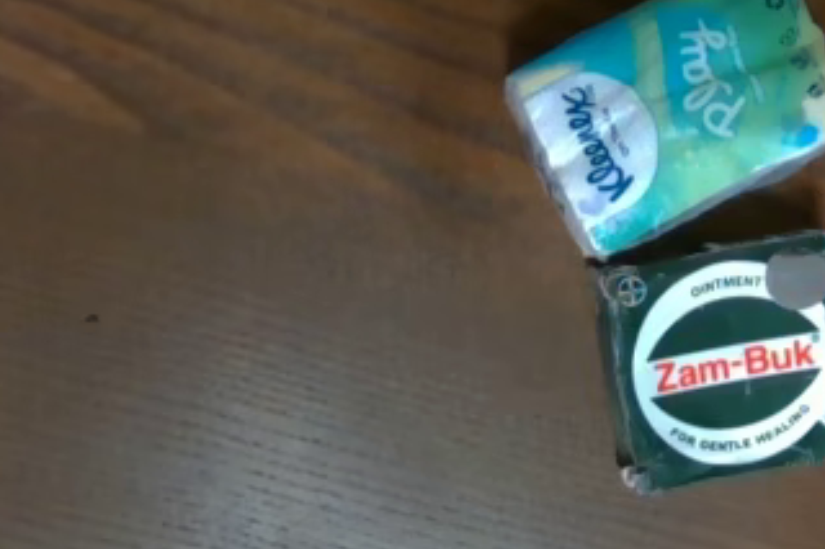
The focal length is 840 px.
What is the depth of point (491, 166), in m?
0.236
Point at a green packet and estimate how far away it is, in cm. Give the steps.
Location: (679, 104)
Opposite edges: (542, 170), (824, 38)
Size in the image = sqrt((824 - 542)^2 + (170 - 38)^2) = 311 px
Actual size ≈ 7.7 cm
Distance = focal length * actual size / size in the image = 840 * 7.7 / 311 = 20.8 cm
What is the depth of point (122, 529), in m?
0.254
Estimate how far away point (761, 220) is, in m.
0.242
